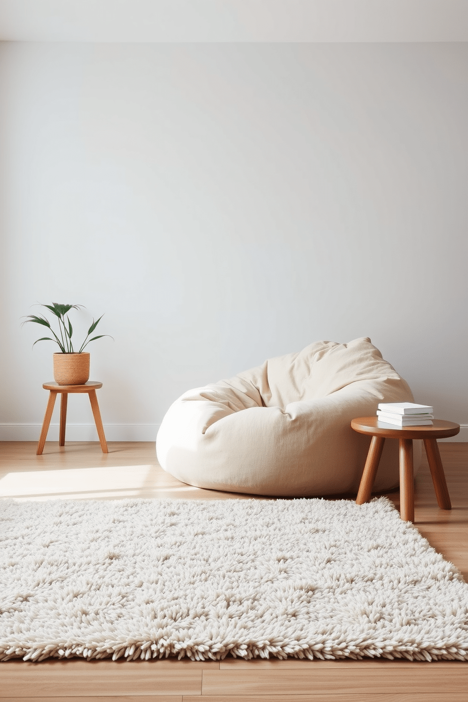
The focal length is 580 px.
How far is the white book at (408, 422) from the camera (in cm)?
223.2
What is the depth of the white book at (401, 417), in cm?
223.4
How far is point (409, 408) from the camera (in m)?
2.24
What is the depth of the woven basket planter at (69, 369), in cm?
340.6
